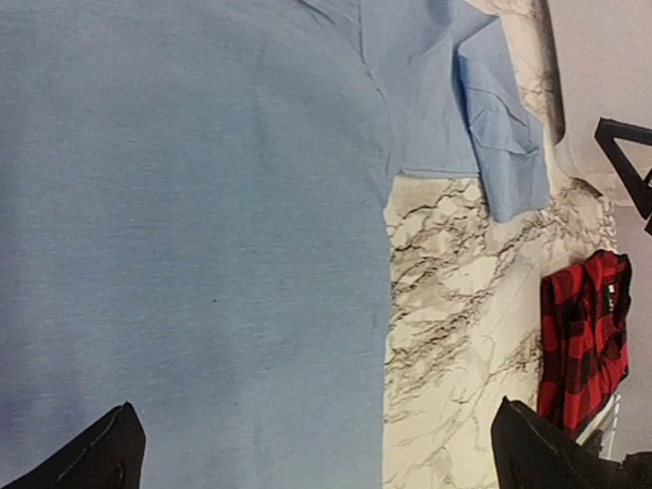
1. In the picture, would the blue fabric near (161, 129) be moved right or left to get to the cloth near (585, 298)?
right
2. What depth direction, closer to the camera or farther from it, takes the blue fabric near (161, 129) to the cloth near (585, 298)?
farther
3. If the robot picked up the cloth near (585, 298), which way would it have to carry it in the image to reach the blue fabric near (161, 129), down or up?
up
